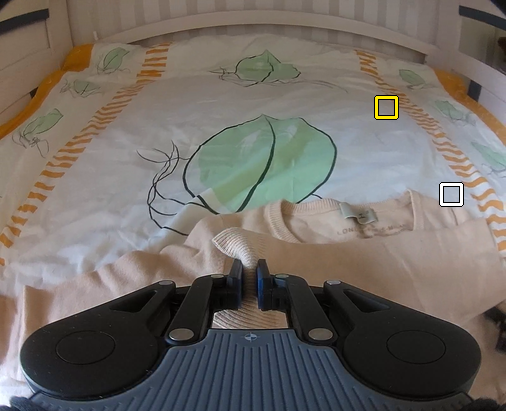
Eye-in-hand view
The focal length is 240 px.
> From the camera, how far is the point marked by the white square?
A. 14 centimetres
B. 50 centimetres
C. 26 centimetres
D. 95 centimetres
C.
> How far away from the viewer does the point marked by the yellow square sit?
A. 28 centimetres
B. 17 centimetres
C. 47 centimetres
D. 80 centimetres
C.
